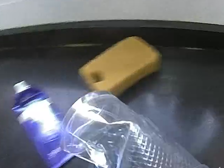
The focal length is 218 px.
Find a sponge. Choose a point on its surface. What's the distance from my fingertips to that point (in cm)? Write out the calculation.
Where the fingertips would meet: pixel (109, 163), depth ~ 12.9 cm
Sponge: pixel (121, 70), depth ~ 29.5 cm
Ahead = object depth - fingertip depth = 29.5 - 12.9 = 16.6 cm
Right of the fingertips ~ 1.8 cm
Down from the fingertips ~ -8.3 cm
Straight-line distance = sqrt(ahead**2 + right**2 + down**2) = sqrt(16.6**2 + 1.8**2 + (-8.3)**2) = 18.6 cm
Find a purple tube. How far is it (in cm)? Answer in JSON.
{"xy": [39, 122], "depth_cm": 29.6}
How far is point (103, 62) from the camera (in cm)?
30.8
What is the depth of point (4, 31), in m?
0.40
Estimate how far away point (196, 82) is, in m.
0.29
